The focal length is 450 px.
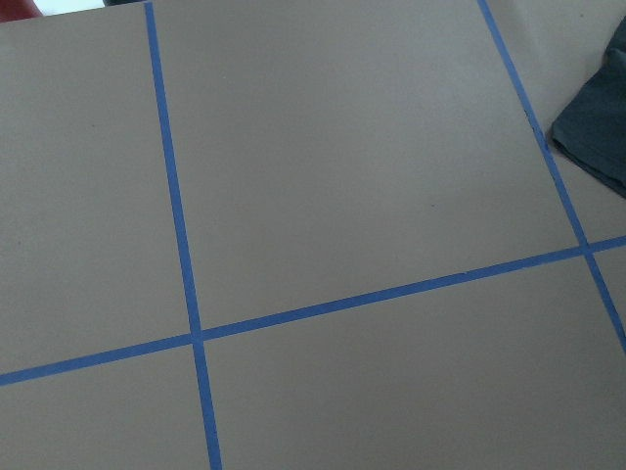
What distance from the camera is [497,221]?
1.556 feet

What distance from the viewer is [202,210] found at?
46.3cm

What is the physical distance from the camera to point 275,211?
0.466 metres

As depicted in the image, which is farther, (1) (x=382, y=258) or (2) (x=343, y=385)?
(1) (x=382, y=258)

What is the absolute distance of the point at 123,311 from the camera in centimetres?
42.9

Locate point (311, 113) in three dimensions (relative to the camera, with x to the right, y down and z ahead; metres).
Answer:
(-0.002, -0.137, 0.502)

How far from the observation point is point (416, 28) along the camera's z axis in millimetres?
544

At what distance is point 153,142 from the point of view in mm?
483

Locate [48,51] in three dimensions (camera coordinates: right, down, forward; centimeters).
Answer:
(-29.9, -21.0, 51.0)

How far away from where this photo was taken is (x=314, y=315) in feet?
1.433

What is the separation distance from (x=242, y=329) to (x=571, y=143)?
0.407m

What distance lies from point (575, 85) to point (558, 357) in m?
0.316

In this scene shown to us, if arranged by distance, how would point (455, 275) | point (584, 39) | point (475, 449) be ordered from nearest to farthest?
1. point (475, 449)
2. point (455, 275)
3. point (584, 39)

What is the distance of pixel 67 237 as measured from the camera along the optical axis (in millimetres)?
448

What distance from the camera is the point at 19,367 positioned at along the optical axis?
0.411m

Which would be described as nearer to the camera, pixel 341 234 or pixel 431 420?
pixel 431 420

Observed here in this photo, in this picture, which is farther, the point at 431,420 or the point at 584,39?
the point at 584,39

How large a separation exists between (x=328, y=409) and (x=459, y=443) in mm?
121

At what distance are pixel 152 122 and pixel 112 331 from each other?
0.221 m

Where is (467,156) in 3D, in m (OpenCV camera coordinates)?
(0.167, -0.089, 0.495)

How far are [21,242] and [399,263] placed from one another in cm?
37.3

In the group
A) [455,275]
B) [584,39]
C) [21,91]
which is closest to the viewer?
[455,275]

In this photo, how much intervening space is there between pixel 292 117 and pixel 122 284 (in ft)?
0.808
